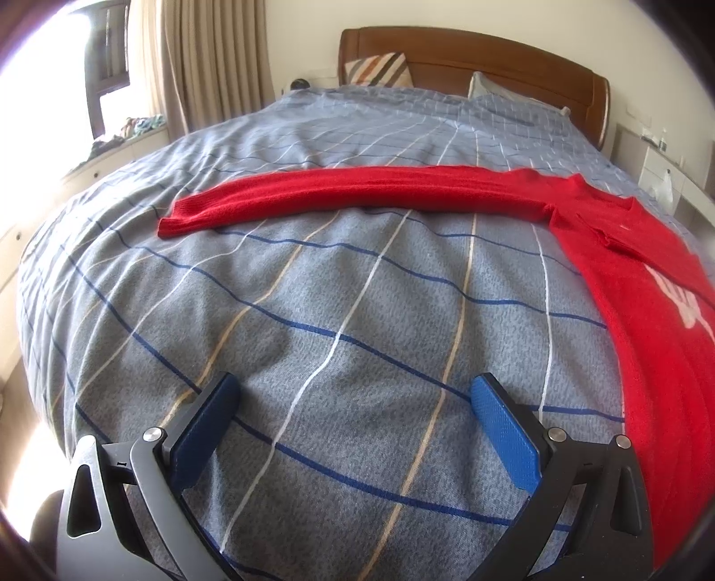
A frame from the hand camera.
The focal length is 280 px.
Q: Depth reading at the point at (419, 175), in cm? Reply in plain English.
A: It's about 23.3cm away.
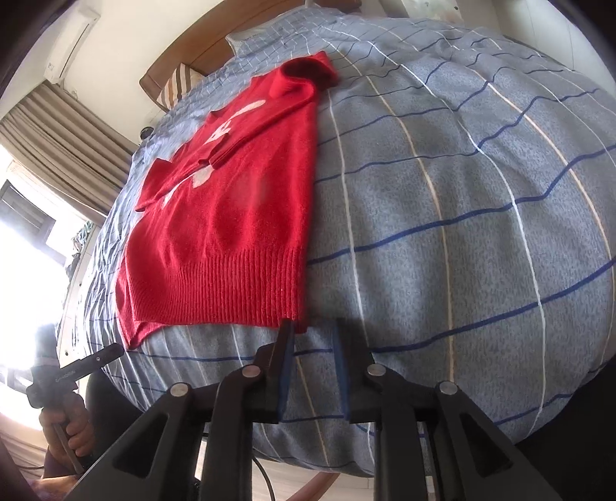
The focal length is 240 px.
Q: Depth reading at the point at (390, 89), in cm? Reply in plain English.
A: It's about 16.6cm away.
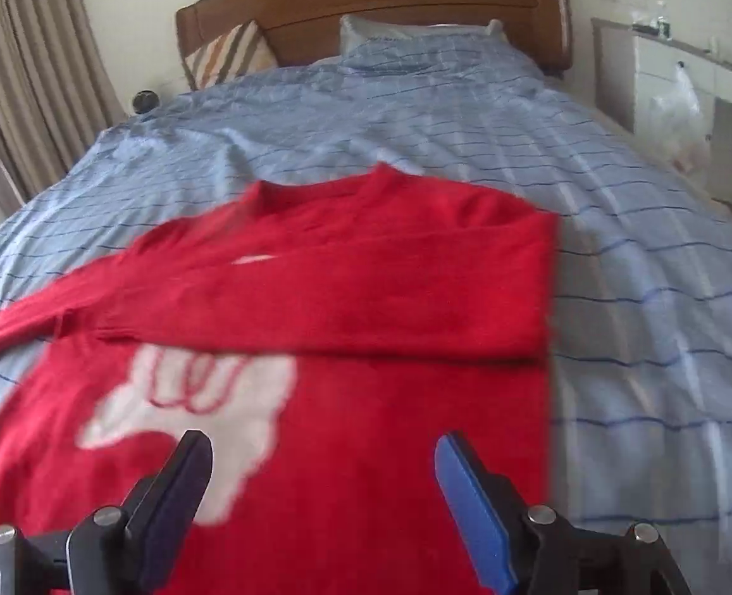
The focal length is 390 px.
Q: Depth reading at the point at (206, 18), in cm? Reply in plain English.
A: It's about 143.7cm away.
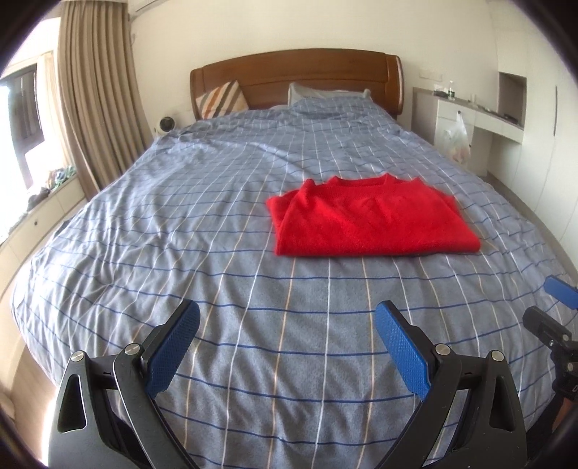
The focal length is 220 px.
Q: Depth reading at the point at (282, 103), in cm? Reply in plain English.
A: It's about 155.0cm away.
